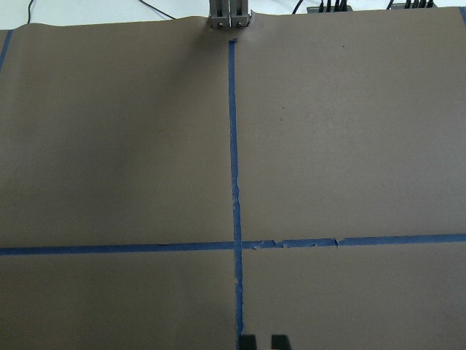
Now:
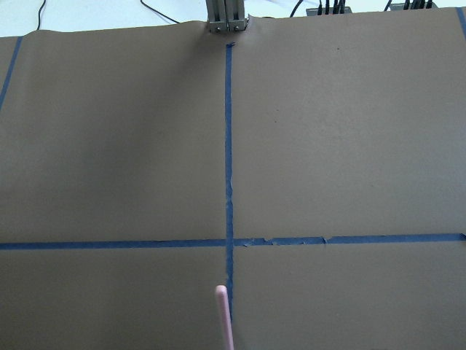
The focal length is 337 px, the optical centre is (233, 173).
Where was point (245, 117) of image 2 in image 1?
[250, 115]
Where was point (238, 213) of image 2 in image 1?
[246, 214]
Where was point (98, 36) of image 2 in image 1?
[94, 31]
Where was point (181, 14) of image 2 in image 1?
[176, 9]
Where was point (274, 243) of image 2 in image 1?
[285, 245]
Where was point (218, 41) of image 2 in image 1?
[220, 37]
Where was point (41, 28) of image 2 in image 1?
[32, 21]
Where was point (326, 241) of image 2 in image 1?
[338, 243]
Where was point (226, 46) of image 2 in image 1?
[229, 42]
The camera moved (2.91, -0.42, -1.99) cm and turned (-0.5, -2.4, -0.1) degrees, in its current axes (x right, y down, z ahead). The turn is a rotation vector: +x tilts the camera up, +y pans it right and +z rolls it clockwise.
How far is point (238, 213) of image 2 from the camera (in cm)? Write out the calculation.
In image 1: (246, 214)
Lens distortion: small
With the camera's turn undone = (246, 214) rotated by (0.5, 2.4, 0.1) degrees = (260, 211)
Disparity in x = 260 − 238 = 22 px
Pixels from centre = 260 − 233 = 27 px
Depth = (focal length × move right − pixels from centre × move ahead) / disparity = (337 × 2.91 − 27 × (-1.99)) / 22 = (980.67 − (-53.73)) / 22 = 1034.4 / 22 = 47.0 cm
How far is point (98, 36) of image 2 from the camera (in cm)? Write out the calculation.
In image 1: (94, 31)
Lens distortion: small
With the camera's turn undone = (94, 31) rotated by (0.5, 2.4, 0.1) degrees = (110, 30)
Disparity in x = 110 − 98 = 12 px
Pixels from centre = 110 − 233 = -123 px
Depth = (focal length × move right − pixels from centre × move ahead) / disparity = (337 × 2.91 − (-123) × (-1.99)) / 12 = (980.67 − 244.77) / 12 = 735.9 / 12 = 61.3 cm
